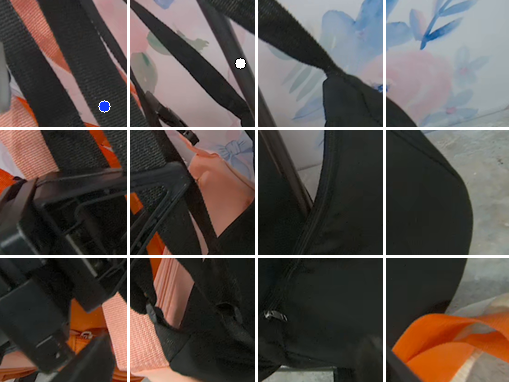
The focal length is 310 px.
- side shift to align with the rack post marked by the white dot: left by 0.002 m
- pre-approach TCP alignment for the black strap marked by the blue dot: left by 0.079 m, then up by 0.043 m
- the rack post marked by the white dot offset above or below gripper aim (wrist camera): up by 0.059 m
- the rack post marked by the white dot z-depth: 0.208 m
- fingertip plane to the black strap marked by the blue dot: 0.113 m
